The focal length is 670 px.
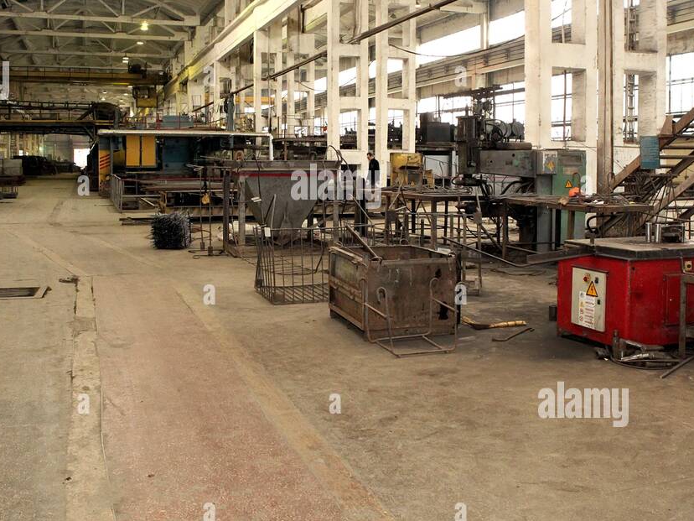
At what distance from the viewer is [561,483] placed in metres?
3.78

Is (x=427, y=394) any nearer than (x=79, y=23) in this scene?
Yes

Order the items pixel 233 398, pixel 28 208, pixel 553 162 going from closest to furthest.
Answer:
pixel 233 398 → pixel 553 162 → pixel 28 208

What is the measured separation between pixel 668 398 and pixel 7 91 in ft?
158

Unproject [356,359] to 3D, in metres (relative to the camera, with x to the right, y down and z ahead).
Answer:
(0.09, 0.92, 6.32)

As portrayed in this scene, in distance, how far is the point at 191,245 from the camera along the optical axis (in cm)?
1479

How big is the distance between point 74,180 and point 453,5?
27.2 meters

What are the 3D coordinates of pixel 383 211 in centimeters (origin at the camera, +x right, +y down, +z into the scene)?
(59, -80, 1095)

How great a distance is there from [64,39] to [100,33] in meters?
7.78

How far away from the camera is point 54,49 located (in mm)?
47142

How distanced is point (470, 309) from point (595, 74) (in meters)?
5.97

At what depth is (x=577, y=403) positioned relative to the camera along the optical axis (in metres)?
5.04

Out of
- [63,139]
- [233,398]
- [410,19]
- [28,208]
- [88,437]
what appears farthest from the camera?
[63,139]

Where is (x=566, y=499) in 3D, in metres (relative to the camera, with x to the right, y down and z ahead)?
(1.14, 1.24, 3.59)

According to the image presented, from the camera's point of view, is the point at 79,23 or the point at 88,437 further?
the point at 79,23

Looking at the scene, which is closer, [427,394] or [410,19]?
[427,394]

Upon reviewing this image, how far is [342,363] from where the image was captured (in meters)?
6.19

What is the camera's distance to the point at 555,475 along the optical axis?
3878mm

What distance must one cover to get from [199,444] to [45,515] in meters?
1.10

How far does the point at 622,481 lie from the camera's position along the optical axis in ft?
12.5

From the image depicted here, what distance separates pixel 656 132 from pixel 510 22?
17.8m

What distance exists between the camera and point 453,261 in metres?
6.98

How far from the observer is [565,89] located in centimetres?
2434
